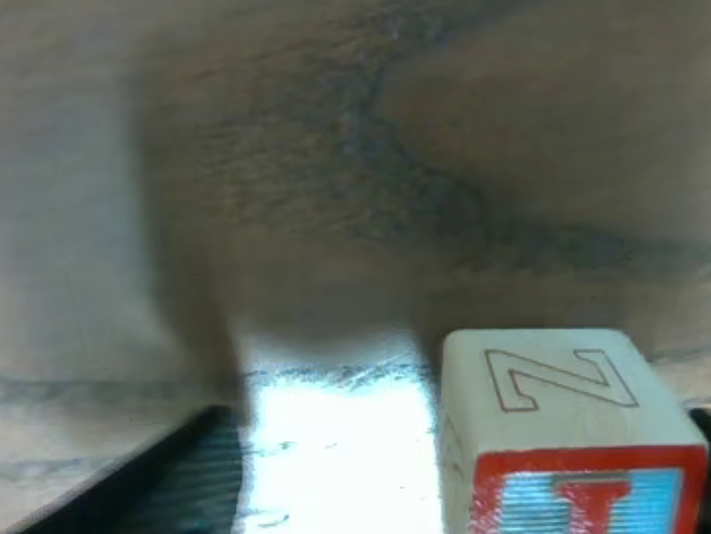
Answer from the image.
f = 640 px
- Does the block located at column 572, row 442 appear on the right-hand side relative to the gripper?
- yes
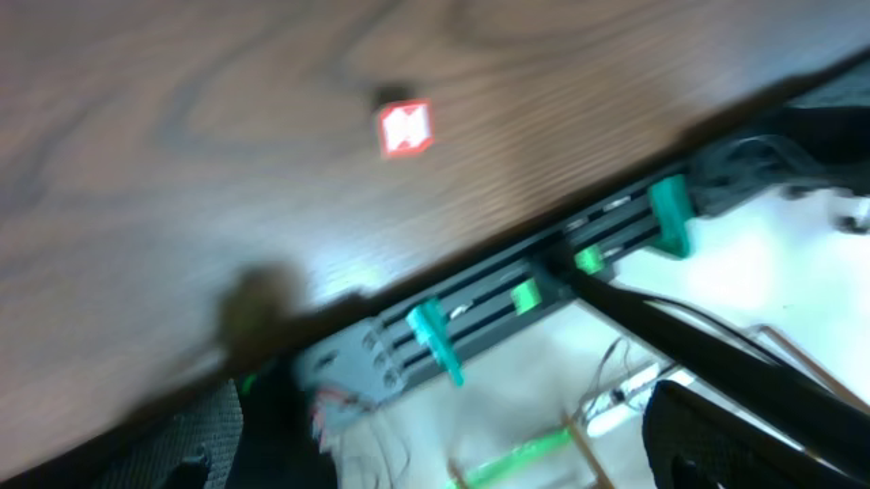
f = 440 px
- Does the red-bordered block located at column 403, row 120 appear on the right-hand side relative to the gripper?
- no
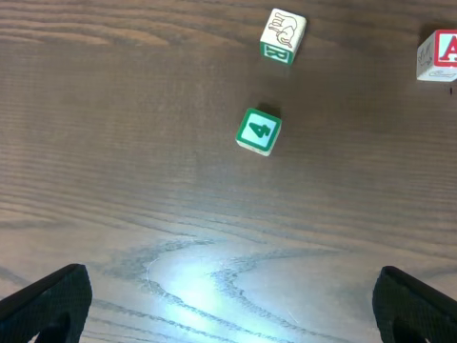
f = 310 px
- Does the red-marked cube located at column 447, row 50 appear on the right-hand side relative to the gripper?
- yes
